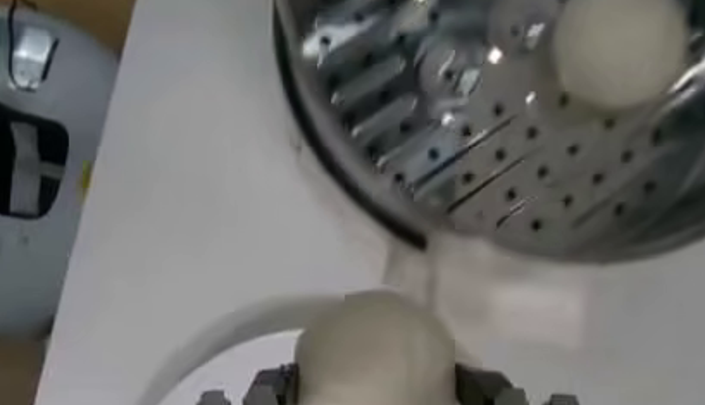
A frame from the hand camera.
The distance between the lens and the surface at (x=311, y=205) is 0.47m.
The depth of the surface at (x=314, y=390) is 0.23m.
The Euclidean distance from the surface at (x=619, y=155) to the surface at (x=128, y=230) measures 0.36m.
The nearer to the camera, of the surface at (x=33, y=214) and the surface at (x=619, y=155), is the surface at (x=619, y=155).
Comparing the surface at (x=619, y=92) with the surface at (x=128, y=230), the object at greater depth is the surface at (x=128, y=230).
The surface at (x=619, y=92) and the surface at (x=33, y=214) sit about 0.91m from each other.
